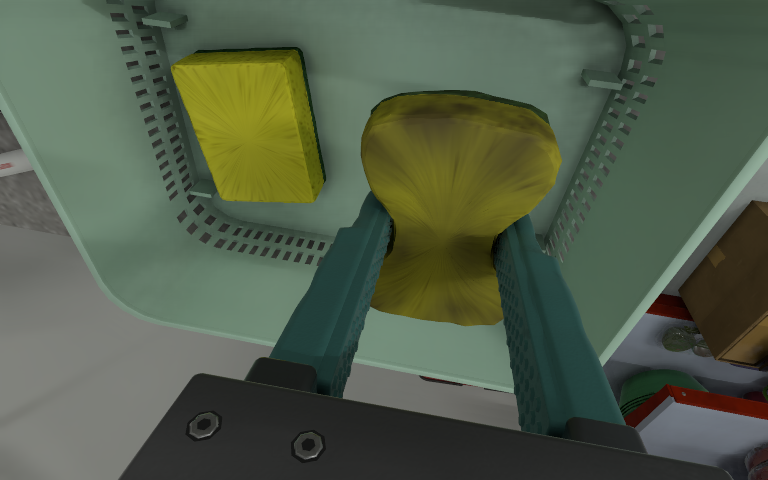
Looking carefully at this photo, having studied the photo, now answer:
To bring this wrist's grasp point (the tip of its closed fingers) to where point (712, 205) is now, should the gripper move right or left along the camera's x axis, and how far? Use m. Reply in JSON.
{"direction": "right", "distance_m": 0.101}

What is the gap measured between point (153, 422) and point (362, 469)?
91.7 cm

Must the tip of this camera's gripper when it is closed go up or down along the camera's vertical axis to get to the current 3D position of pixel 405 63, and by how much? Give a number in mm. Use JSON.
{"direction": "up", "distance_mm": 89}

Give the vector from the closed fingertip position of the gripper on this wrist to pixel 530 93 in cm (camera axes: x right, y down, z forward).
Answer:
(5.7, -7.2, 6.1)

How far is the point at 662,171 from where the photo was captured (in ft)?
0.591

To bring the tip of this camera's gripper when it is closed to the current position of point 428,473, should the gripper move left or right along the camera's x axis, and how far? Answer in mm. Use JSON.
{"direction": "left", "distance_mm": 19}

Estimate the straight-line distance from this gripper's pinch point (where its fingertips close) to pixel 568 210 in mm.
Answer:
130

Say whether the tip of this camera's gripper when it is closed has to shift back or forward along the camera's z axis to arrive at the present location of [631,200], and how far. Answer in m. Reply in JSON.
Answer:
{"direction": "forward", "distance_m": 0.033}

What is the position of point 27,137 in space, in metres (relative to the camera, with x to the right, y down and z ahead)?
(-0.166, -0.048, 0.188)

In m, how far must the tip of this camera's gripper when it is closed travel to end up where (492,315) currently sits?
0.046

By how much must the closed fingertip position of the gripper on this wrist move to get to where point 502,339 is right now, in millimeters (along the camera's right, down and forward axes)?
(55, 77, 106)

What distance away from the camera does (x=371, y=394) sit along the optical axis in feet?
5.621

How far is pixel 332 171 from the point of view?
11.06 inches

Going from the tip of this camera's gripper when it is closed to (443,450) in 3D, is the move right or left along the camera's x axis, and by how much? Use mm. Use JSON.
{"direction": "left", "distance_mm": 17}

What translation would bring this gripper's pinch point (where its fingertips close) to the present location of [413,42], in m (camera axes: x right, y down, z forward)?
(-0.009, -0.097, 0.054)

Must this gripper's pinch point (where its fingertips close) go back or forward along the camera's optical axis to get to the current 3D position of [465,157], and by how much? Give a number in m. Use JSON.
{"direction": "back", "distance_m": 0.039}

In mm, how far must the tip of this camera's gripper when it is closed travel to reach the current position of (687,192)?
101

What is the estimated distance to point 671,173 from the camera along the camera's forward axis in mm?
175

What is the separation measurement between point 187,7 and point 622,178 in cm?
25.4

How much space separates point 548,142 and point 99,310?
680 mm
